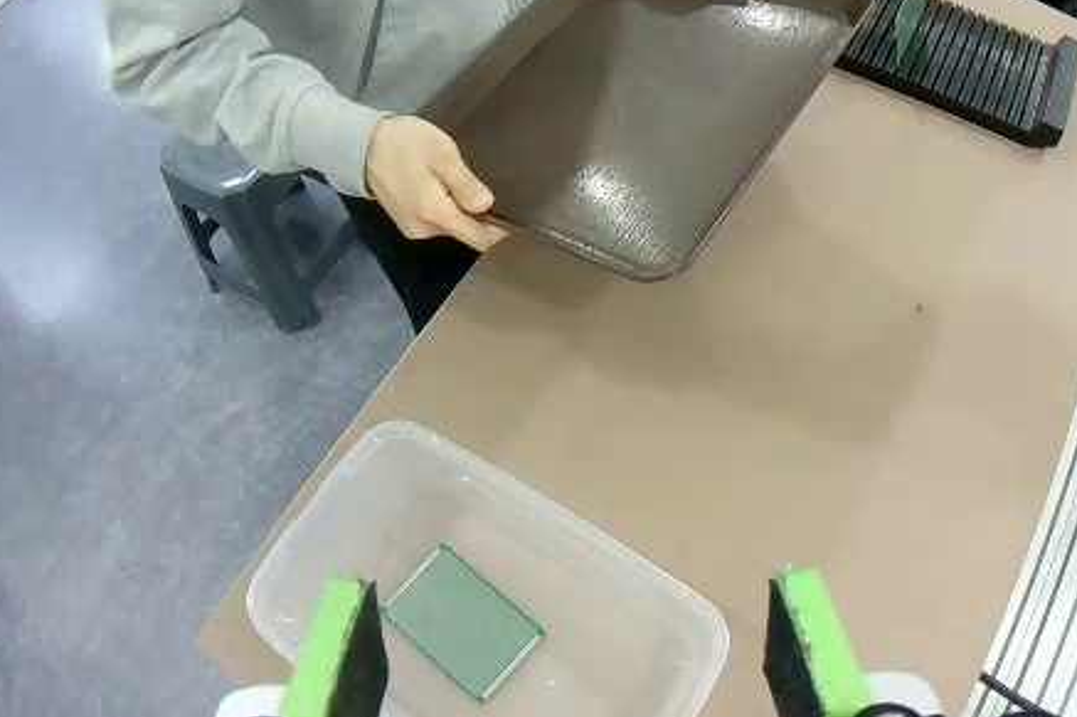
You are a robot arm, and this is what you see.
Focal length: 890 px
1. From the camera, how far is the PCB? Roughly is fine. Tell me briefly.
Depth: 70 cm.
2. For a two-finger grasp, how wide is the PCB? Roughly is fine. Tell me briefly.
Just about 8 cm.
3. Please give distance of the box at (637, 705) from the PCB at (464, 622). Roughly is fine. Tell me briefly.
I'd say 16 cm.
